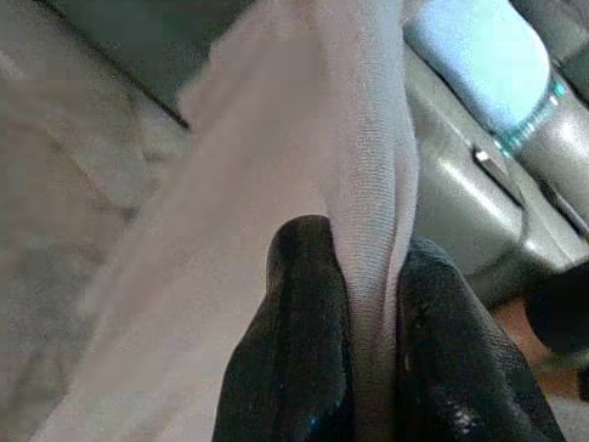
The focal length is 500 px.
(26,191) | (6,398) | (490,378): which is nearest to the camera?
(490,378)

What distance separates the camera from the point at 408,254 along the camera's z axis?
0.072 metres

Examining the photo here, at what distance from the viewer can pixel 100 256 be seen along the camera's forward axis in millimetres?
851

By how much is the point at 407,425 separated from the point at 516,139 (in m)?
1.372

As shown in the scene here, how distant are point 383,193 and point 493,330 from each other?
2.5 centimetres

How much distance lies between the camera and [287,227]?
0.080m

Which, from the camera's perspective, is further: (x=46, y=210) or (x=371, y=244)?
(x=46, y=210)

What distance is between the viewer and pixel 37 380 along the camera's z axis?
0.677m

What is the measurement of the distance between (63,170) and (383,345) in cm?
91.1

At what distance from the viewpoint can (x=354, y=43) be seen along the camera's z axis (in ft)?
0.272

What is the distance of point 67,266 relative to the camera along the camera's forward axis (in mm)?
817

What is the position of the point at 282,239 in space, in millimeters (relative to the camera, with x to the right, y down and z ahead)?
(-2, 3, 79)

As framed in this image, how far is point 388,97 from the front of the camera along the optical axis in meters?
0.079

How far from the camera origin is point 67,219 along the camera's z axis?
847 mm

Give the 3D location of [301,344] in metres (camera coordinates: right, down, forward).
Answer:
(0.001, 0.016, 0.062)

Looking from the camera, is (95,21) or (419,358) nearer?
(419,358)

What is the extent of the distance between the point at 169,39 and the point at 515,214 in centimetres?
75.6

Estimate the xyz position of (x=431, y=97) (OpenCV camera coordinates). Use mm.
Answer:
(299, -269, 1049)

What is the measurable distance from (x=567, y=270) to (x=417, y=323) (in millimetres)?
970

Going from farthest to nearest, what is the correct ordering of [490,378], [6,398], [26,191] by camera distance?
[26,191] > [6,398] > [490,378]

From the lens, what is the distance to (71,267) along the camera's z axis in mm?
819

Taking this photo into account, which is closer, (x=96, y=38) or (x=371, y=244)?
(x=371, y=244)

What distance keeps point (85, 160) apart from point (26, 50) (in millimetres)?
237
